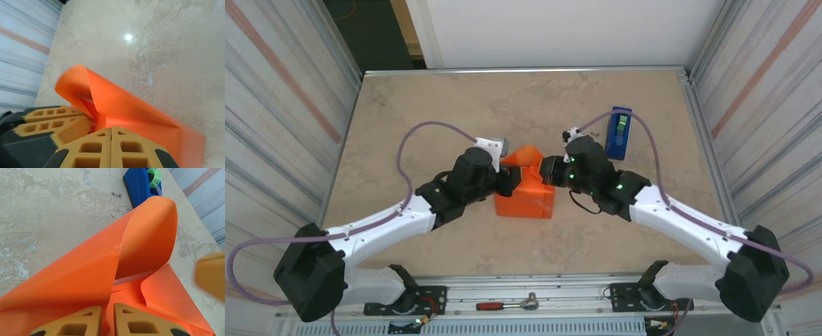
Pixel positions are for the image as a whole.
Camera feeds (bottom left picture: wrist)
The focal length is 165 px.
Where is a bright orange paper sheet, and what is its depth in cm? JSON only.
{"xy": [69, 277], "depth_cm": 8.4}
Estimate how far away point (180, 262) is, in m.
0.406
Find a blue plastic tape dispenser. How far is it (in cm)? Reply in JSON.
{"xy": [143, 176], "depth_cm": 38.2}
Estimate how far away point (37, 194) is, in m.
0.300
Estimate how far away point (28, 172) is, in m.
0.313
